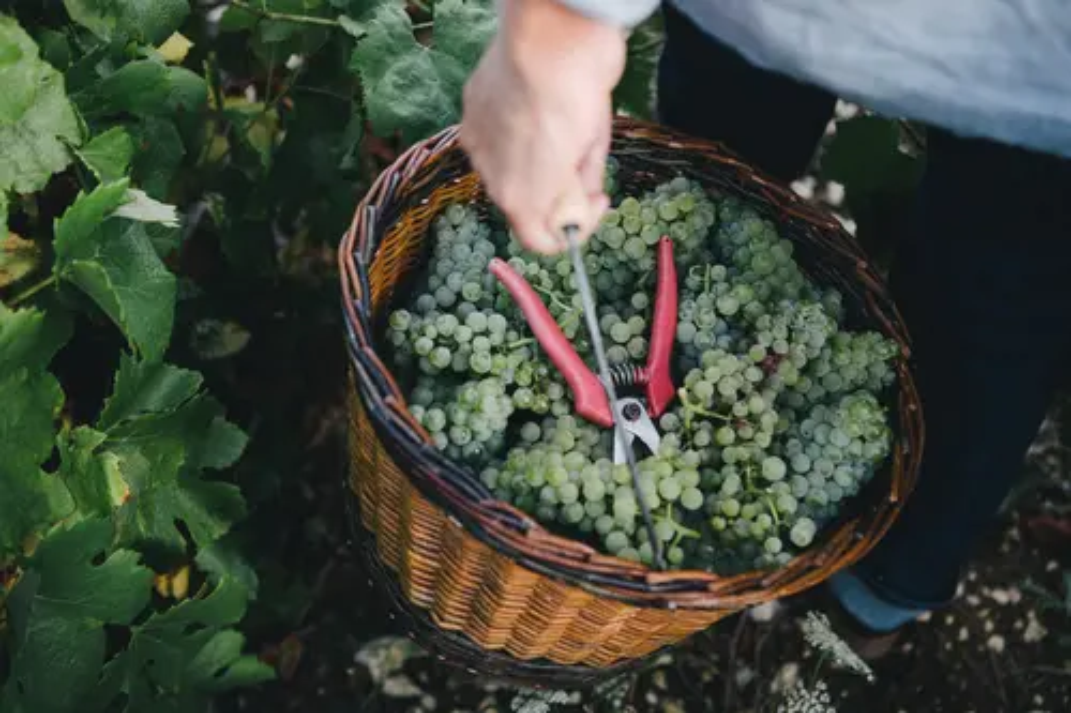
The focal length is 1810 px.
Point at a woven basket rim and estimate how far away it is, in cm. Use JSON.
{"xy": [519, 523], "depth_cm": 128.4}
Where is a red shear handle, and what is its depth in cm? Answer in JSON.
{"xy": [662, 332], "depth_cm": 146.3}
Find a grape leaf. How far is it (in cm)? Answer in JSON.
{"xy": [189, 647], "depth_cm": 145.7}
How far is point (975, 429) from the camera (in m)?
1.492
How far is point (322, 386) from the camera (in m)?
1.908
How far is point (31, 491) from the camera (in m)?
1.299
